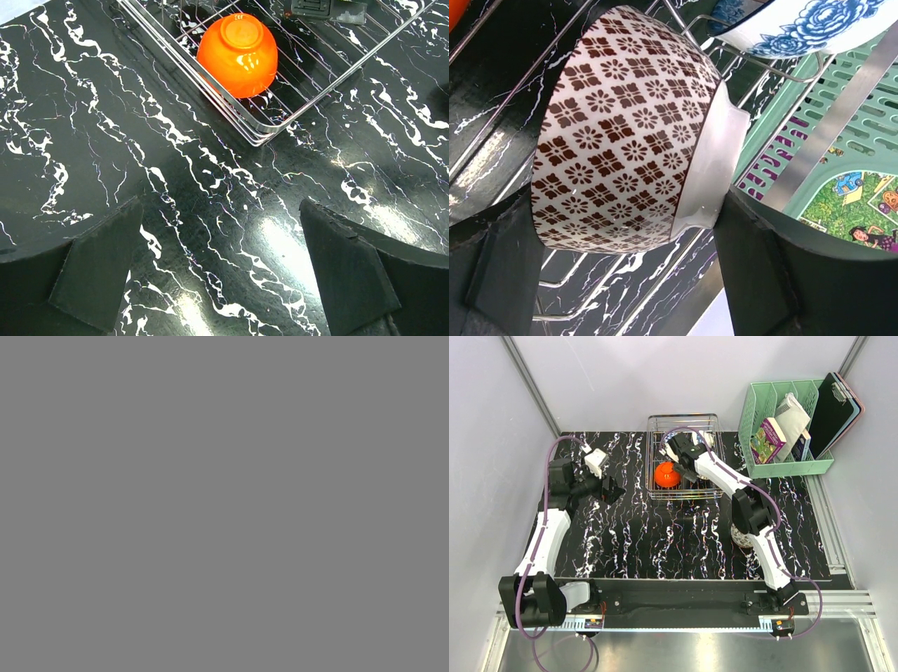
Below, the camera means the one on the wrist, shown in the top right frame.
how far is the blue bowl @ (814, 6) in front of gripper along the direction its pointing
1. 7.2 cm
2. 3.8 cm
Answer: 2. 3.8 cm
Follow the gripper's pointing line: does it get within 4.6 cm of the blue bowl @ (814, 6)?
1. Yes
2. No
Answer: 2. No
